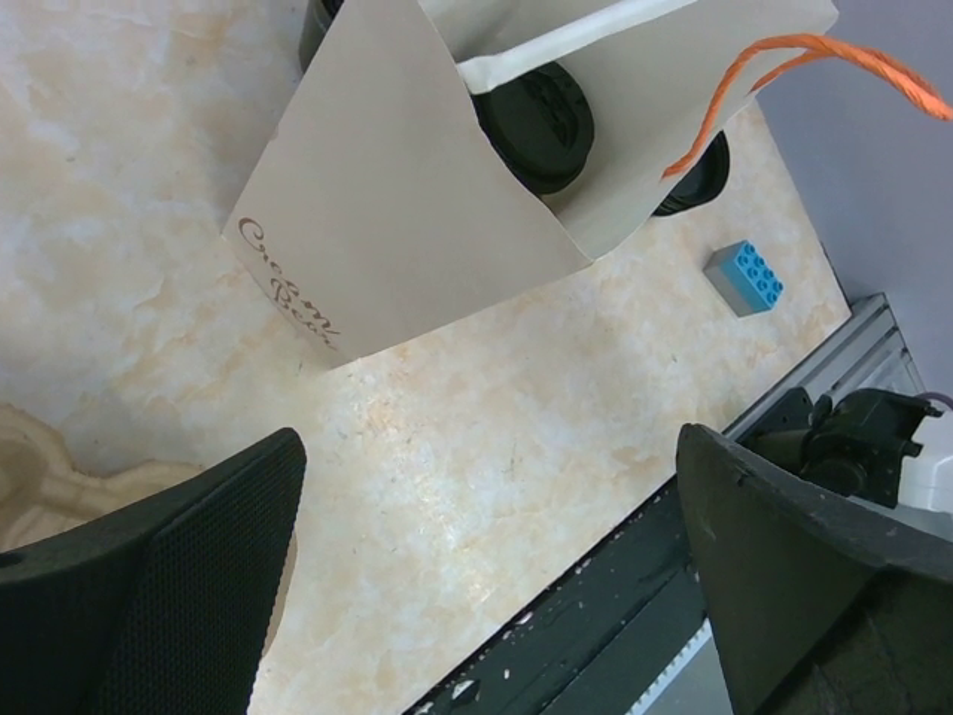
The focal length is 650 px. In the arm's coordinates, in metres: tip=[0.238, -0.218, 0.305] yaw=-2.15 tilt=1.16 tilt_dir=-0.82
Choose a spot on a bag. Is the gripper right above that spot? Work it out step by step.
Bag: at (389, 231)
Spot straight below the gripper: (263, 483)
Offset right in the picture ~ 0.011 m
Offset up in the picture ~ 0.095 m
Picture right, in the arm's axes = (cos(yaw), sin(yaw)) = (cos(-2.15), sin(-2.15)) = (-0.547, -0.837)
Picture up, in the arm's axes = (-sin(yaw), cos(yaw)) = (0.837, -0.547)
Move = offset right * picture right + offset up * picture up = 0.011 * (-0.547, -0.837) + 0.095 * (0.837, -0.547) = (0.073, -0.061) m
Goal = tip + move = (0.238, -0.218) + (0.073, -0.061) = (0.311, -0.279) m
Length of the move = sqrt(0.073**2 + (-0.061)**2) = 0.095 m
Lined up (within 0.02 m)? 0.095 >= 0.02, so no
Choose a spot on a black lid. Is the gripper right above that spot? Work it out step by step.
Black lid: at (533, 112)
Spot straight below the gripper: (263, 483)
Offset right in the picture ~ 0.119 m
Offset up in the picture ~ 0.219 m
Picture right, in the arm's axes = (cos(yaw), sin(yaw)) = (cos(-2.15), sin(-2.15)) = (-0.547, -0.837)
Picture up, in the arm's axes = (-sin(yaw), cos(yaw)) = (0.837, -0.547)
Move = offset right * picture right + offset up * picture up = 0.119 * (-0.547, -0.837) + 0.219 * (0.837, -0.547) = (0.118, -0.219) m
Goal = tip + move = (0.238, -0.218) + (0.118, -0.219) = (0.356, -0.437) m
Length of the move = sqrt(0.118**2 + (-0.219)**2) = 0.249 m
Lined up (within 0.02 m)? 0.249 >= 0.02, so no
